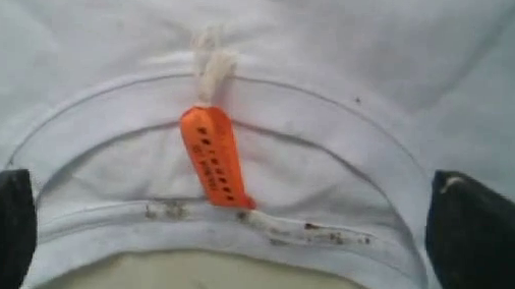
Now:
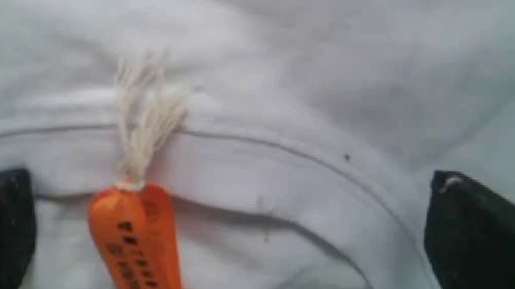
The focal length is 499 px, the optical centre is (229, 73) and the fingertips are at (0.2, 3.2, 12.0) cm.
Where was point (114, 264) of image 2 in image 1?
[198, 162]
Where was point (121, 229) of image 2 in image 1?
[200, 132]
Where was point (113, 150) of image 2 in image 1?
[193, 90]
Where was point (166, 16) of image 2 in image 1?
[219, 4]
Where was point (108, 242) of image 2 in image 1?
[193, 144]
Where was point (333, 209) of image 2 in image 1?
[350, 137]
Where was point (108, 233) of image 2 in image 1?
[192, 136]
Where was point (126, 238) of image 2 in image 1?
[203, 140]
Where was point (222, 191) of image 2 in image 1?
[266, 119]
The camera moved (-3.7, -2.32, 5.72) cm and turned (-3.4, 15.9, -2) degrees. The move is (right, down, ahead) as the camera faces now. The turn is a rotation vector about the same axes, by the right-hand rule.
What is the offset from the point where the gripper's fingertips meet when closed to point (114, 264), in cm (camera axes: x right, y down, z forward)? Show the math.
Match in image 1: (198, 162)
Lens distortion: small
With the camera's turn undone = (198, 162) rotated by (3.4, -15.9, 2) degrees = (51, 132)
Parallax in y = 132 - 264 = -132 px
Pixels from centre = 132 - 73 = 59 px
Depth = (focal length * move down - pixels from centre * move ahead) / parallax = (499 * (-2.32) - 59 * 5.72) / (-132) = (-1157.68 - 337.48) / (-132) = -1495.16 / (-132) = 11.3 cm
Right of the camera = (x - centre x) * depth / focal length = (114 - 229) * 11.3 / 499 = -2.6 cm
Down from the camera = (y - centre y) * depth / focal length = (264 - 73) * 11.3 / 499 = 4.3 cm
From the fingertips = (right, down, depth) - fingertips = (-2.6, 4.3, 11.3) - (0.2, 3.2, 12.0) = (-2.8, 1.1, -0.7) cm
Between the fingers? maybe
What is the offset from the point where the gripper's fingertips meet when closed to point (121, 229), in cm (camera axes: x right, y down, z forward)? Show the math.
Match in image 1: (200, 132)
Lens distortion: small
With the camera's turn undone = (200, 132) rotated by (3.4, -15.9, 2) degrees = (54, 101)
Parallax in y = 101 - 229 = -128 px
Pixels from centre = 101 - 73 = 28 px
Depth = (focal length * move down - pixels from centre * move ahead) / parallax = (499 * (-2.32) - 28 * 5.72) / (-128) = (-1157.68 - 160.16) / (-128) = -1317.84 / (-128) = 10.3 cm
Right of the camera = (x - centre x) * depth / focal length = (121 - 229) * 10.3 / 499 = -2.2 cm
Down from the camera = (y - centre y) * depth / focal length = (229 - 73) * 10.3 / 499 = 3.2 cm
From the fingertips = (right, down, depth) - fingertips = (-2.2, 3.2, 10.3) - (0.2, 3.2, 12.0) = (-2.4, 0.0, -1.7) cm
Between the fingers? maybe
